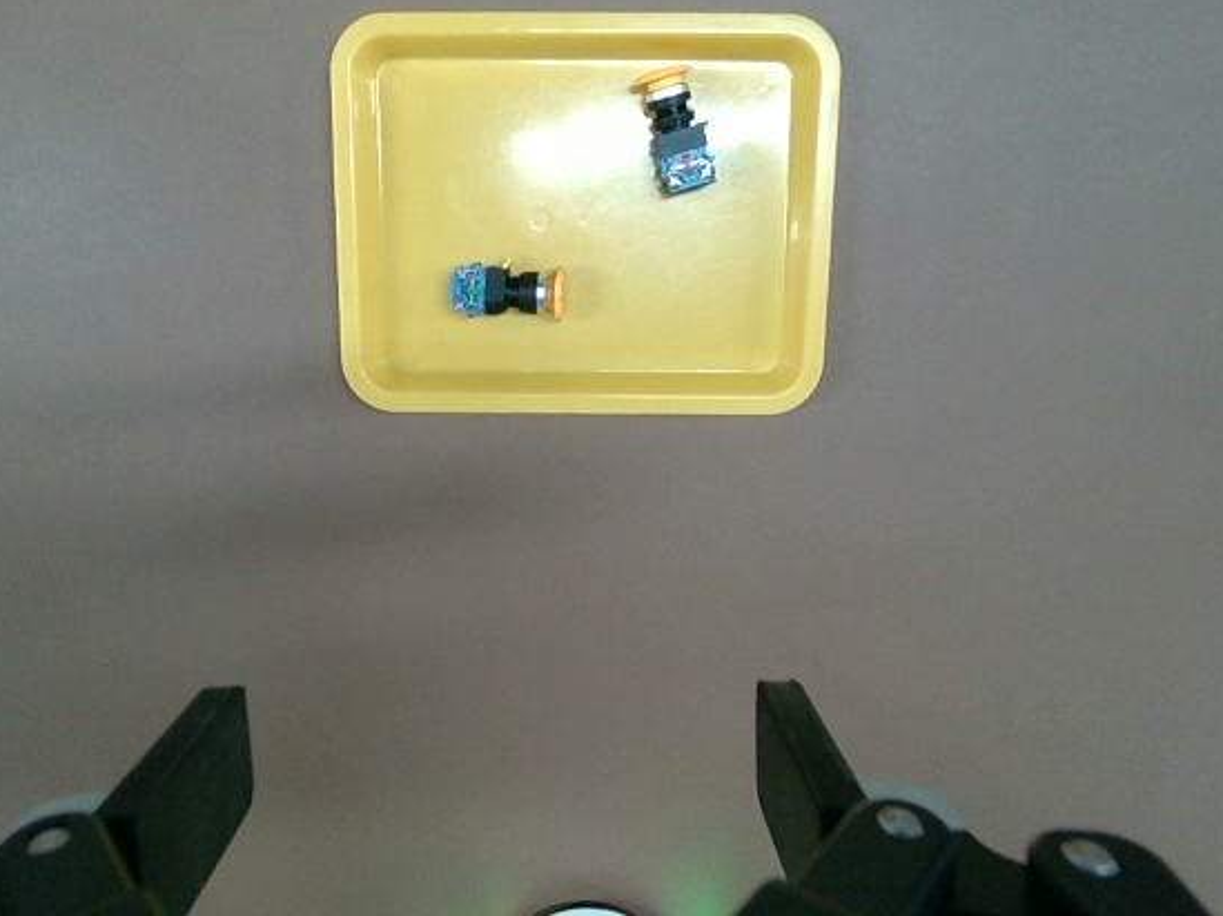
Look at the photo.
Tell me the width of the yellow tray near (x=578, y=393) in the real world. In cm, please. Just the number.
33.3
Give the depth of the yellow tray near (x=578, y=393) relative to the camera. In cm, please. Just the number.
60.0
